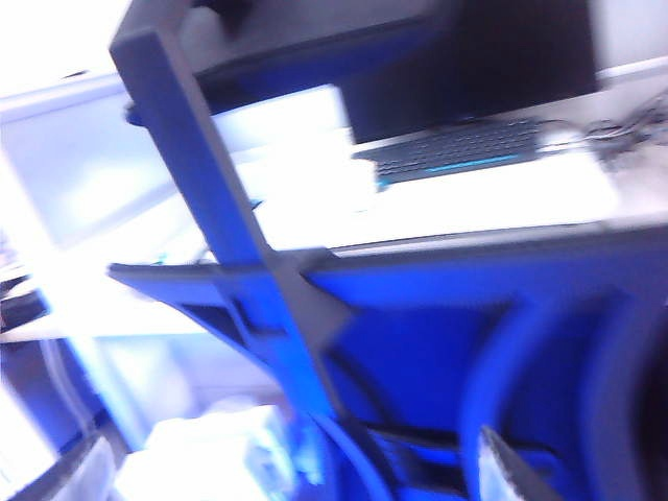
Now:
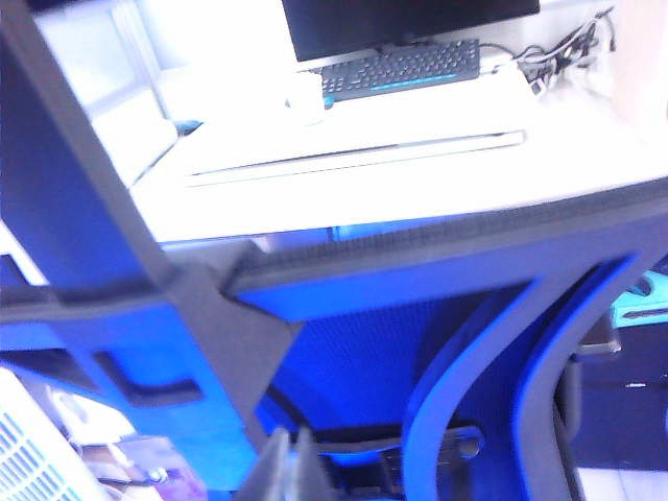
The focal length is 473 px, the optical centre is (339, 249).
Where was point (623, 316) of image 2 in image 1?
out of view
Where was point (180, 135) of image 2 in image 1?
hidden
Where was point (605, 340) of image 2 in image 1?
out of view
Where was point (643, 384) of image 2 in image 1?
out of view
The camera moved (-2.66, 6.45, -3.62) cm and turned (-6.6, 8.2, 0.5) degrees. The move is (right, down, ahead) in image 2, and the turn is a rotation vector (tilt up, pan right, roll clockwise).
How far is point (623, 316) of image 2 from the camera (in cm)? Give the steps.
Match in image 1: out of view, so can't triangulate
Estimated depth ≈ 85.3 cm
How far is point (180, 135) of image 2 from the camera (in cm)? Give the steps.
Match in image 1: hidden, so can't triangulate
Estimated depth ≈ 135.5 cm
